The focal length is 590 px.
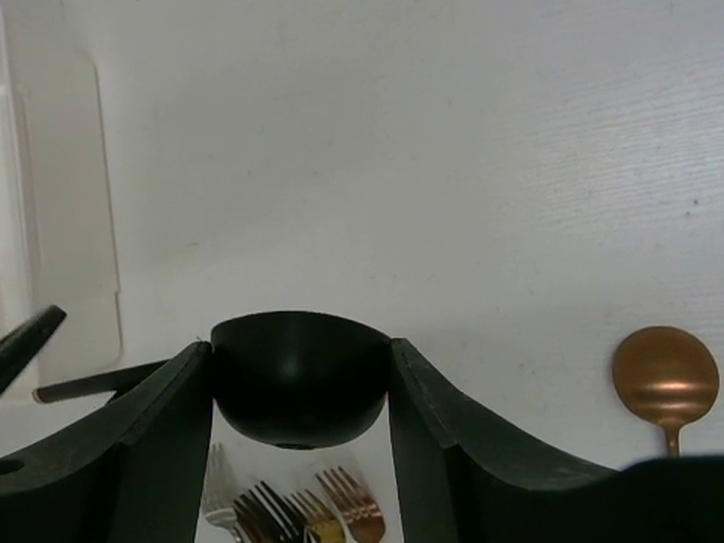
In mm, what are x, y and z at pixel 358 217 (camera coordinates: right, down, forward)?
(-3, -34, 379)

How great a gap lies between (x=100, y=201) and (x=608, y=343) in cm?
36.2

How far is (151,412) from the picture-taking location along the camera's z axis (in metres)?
0.094

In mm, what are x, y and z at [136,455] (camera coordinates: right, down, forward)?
(-32, 26, 81)

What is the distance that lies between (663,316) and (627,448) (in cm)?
7.5

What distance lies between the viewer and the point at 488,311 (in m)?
0.354

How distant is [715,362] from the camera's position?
311 millimetres

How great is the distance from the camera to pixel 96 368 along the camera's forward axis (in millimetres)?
421

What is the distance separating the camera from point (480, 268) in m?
0.354

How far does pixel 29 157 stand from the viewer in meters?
0.372

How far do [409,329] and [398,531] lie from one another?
0.430 ft

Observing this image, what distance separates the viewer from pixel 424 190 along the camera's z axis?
0.364 metres

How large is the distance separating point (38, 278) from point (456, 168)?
276 millimetres

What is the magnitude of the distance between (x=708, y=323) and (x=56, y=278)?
394mm

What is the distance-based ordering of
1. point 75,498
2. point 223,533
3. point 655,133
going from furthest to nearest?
point 223,533 → point 655,133 → point 75,498

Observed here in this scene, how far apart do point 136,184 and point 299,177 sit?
0.453ft

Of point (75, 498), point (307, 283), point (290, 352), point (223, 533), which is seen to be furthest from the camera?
point (223, 533)

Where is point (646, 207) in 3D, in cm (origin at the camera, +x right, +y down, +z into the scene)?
(15.1, -3.4, 32.3)

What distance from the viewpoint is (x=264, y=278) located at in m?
0.404

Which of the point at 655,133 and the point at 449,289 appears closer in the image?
the point at 655,133

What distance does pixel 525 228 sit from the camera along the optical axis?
0.345 m

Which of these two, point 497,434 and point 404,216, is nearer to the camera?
point 497,434

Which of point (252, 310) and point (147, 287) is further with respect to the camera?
point (147, 287)
